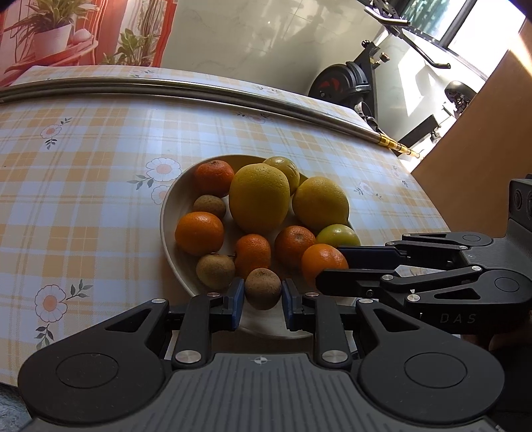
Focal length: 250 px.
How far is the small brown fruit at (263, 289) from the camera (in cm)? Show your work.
Real size ≈ 2.6 cm
Edges: (263, 268), (263, 310)
Size in the image = 310 - 268 = 42 px
Depth = focal length * real size / size in the image = 250 * 2.6 / 42 = 15.5 cm
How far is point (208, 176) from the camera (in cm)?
21.5
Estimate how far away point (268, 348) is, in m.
0.177
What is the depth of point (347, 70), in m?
1.118
